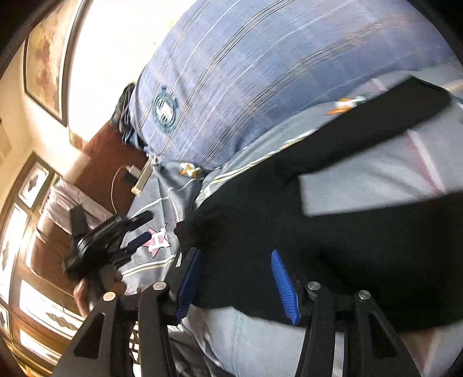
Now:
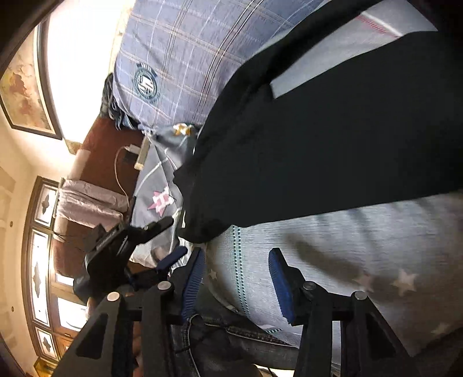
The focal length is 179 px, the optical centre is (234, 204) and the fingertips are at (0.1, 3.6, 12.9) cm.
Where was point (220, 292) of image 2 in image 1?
[211, 350]
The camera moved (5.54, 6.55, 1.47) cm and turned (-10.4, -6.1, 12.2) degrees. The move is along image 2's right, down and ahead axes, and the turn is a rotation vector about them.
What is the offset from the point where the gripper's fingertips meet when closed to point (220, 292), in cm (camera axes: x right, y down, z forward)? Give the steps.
Same point in image 1: (211, 350)
Lens distortion: too large to triangulate
Depth by eye ≈ 22.6 cm
Right of the camera ≈ -1.9 cm
Down from the camera ≈ 12.2 cm
From the fingertips = (right, down, depth) − fingertips = (-1.9, 12.2, 22.6) − (0.1, 3.6, 12.9) = (-2.0, 8.6, 9.7) cm
If I closed now, would that point be between the fingertips? no
